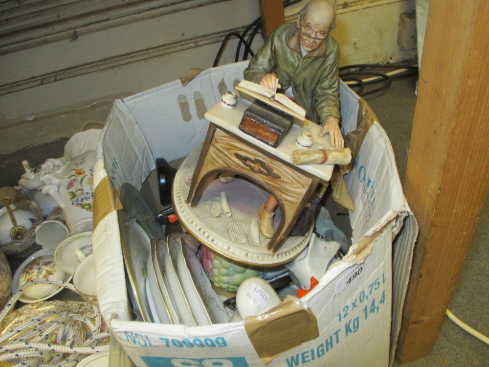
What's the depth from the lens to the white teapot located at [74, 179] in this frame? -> About 36.7 inches
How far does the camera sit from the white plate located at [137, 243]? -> About 31.5 inches
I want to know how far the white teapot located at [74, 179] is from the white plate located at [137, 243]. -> About 8.3 inches
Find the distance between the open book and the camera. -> About 27.0 inches
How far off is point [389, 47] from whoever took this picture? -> About 53.0 inches
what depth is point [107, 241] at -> About 26.7 inches
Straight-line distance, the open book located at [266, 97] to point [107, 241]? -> About 10.4 inches
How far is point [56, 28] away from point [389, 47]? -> About 30.3 inches
